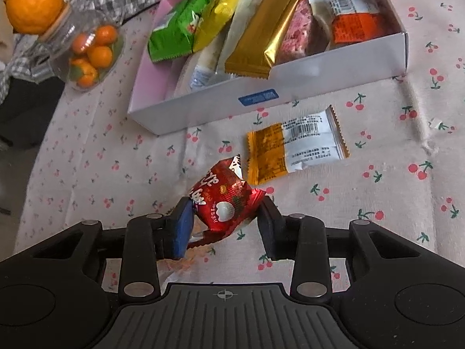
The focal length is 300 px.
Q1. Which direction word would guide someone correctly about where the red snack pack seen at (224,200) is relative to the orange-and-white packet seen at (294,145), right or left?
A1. Left

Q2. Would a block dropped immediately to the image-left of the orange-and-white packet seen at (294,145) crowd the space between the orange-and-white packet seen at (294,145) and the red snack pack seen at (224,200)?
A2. Yes

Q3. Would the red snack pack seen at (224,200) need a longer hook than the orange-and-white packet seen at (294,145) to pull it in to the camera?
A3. No

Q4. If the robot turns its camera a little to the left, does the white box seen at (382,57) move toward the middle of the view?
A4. No

